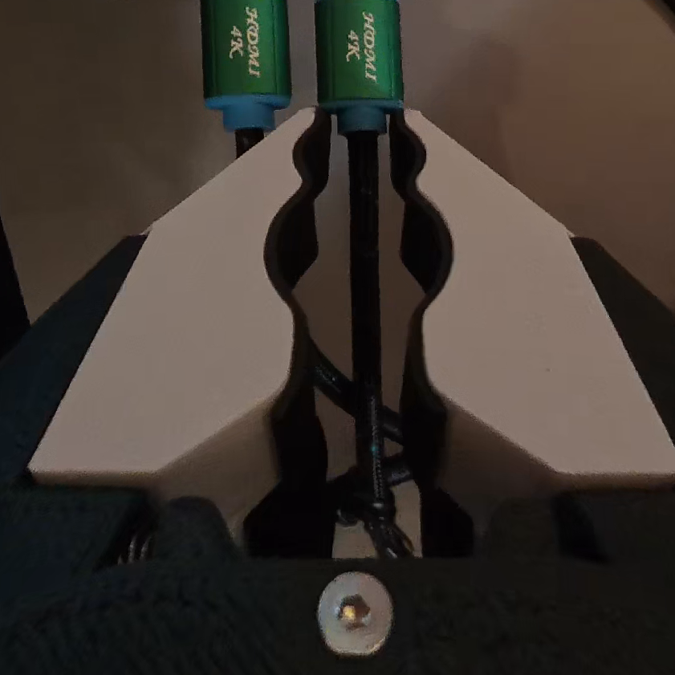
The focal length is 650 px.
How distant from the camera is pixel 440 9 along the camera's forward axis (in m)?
0.20

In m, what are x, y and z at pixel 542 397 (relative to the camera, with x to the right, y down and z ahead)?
(0.023, 0.005, 0.075)

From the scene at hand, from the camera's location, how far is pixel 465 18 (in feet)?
0.66

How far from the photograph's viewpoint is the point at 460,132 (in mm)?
206

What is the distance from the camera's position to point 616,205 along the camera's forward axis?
20.3 cm

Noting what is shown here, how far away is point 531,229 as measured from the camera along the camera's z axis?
9.4 centimetres

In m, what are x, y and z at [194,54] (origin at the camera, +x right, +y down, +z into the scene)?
(-0.050, -0.100, 0.212)

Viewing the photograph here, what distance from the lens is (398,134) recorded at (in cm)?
11.7

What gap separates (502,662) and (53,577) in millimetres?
38

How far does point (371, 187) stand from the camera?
0.14 meters

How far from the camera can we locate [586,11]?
19.5 cm

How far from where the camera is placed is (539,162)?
0.669ft

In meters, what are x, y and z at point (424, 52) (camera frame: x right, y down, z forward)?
(0.030, -0.098, 0.203)
